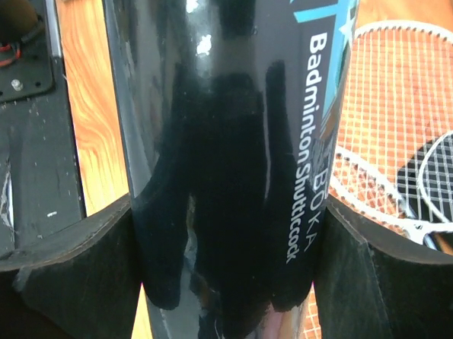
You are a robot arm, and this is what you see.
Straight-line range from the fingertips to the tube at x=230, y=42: 3.6 inches.
